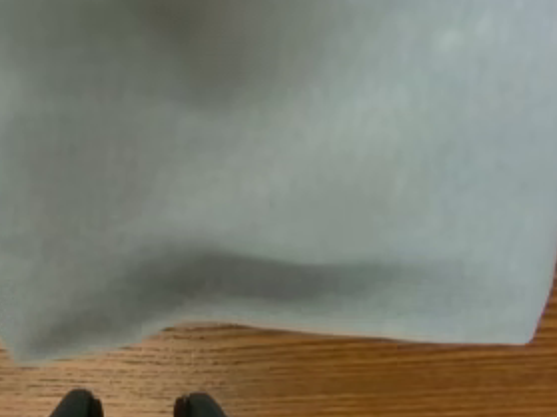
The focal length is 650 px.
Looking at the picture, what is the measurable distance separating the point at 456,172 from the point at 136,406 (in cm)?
11.6

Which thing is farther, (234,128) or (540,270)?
(540,270)

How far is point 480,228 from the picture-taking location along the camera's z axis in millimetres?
178

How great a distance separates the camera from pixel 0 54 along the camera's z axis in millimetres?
131

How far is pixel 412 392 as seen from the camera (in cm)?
22.0

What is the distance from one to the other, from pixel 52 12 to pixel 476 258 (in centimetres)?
12.3

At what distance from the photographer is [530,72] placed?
0.164 meters

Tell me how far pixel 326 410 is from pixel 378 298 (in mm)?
54

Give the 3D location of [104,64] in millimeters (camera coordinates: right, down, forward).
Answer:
(-38, -32, 138)

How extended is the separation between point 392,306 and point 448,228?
0.084 feet

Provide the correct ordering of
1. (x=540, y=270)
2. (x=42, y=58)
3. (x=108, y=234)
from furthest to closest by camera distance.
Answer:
(x=540, y=270) > (x=108, y=234) > (x=42, y=58)

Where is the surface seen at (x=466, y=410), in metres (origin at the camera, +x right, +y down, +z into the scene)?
(0.058, 0.065, 0.227)

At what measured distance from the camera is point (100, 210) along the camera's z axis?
15.1 cm

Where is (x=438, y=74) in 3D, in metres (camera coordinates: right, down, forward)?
(0.035, -0.031, 0.158)

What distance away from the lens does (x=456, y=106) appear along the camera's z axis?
162 millimetres

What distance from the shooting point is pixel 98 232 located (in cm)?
15.3

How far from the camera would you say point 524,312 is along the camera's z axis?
19.4 centimetres

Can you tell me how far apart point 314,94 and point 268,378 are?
9.6 cm

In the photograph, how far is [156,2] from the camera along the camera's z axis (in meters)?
0.136

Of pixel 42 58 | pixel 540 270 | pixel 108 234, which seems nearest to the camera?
pixel 42 58

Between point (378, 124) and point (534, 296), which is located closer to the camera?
point (378, 124)

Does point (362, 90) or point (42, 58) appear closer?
point (42, 58)

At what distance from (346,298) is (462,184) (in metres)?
0.041
